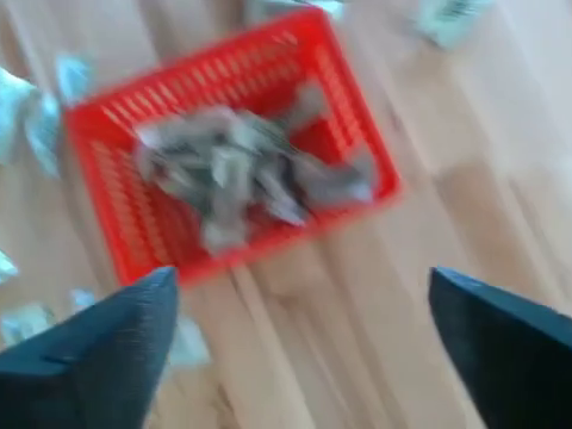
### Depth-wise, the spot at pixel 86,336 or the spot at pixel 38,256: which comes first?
spot at pixel 86,336

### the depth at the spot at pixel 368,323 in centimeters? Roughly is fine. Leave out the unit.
24

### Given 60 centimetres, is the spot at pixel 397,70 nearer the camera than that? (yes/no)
Yes.

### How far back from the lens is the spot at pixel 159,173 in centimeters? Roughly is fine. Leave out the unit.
25

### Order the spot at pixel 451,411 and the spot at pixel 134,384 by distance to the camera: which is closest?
spot at pixel 134,384

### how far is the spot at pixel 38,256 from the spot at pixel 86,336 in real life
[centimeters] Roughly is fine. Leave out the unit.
23

